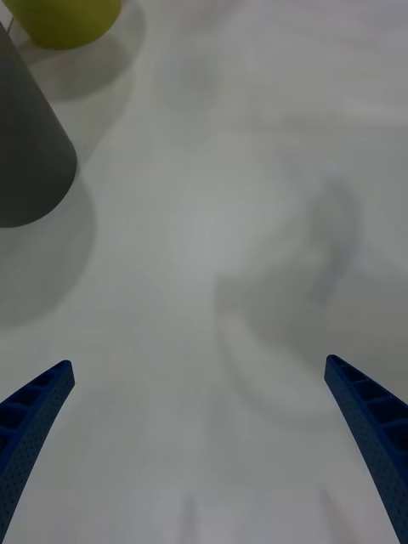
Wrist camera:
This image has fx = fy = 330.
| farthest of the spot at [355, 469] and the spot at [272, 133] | the spot at [272, 133] |
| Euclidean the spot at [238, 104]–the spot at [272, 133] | 6 cm |
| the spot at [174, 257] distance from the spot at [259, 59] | 29 cm |
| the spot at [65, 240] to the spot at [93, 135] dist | 15 cm |
